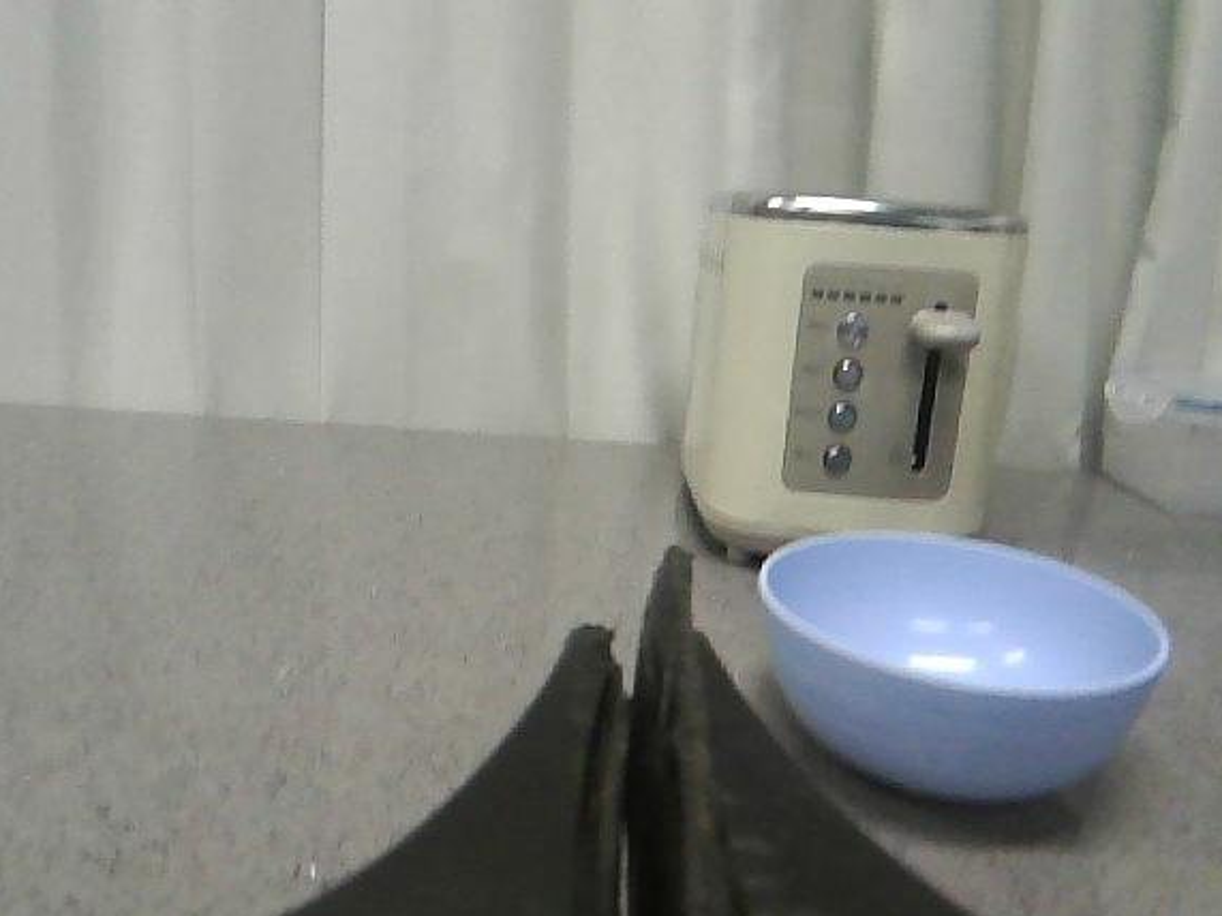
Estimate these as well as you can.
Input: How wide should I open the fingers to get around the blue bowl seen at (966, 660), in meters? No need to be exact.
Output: Best guess: 0.11 m.
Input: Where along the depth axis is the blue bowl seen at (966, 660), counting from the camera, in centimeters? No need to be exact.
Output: The camera is 41 cm from the blue bowl seen at (966, 660).
